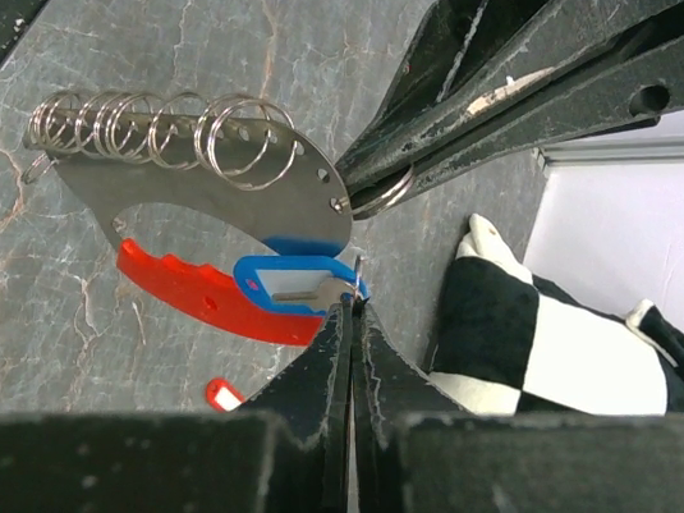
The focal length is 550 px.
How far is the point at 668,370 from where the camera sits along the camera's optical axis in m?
0.606

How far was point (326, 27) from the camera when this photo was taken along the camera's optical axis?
52.4 cm

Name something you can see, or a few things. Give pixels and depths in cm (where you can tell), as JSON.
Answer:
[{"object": "silver plate", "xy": [201, 191]}, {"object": "blue-tagged key", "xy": [289, 279], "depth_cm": 17.0}]

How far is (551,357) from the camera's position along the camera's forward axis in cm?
58.0

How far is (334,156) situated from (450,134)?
0.417 meters

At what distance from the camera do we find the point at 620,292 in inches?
30.87

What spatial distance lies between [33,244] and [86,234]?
0.033 meters

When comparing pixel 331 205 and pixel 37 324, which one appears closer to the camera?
pixel 331 205

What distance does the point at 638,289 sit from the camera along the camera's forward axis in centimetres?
77.0

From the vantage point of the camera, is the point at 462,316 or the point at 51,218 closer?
the point at 51,218

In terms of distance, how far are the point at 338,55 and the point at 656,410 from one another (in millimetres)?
492

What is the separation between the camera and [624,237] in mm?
820

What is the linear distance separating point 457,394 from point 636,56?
51.8 centimetres

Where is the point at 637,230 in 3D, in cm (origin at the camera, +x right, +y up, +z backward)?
(44.3, 3.8, -81.2)

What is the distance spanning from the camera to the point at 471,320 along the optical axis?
0.625 meters

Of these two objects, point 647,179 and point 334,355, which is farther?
point 647,179

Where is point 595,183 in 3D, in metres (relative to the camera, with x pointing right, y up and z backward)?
(0.416, 0.120, -0.892)

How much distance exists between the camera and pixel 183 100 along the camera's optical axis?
0.418 metres
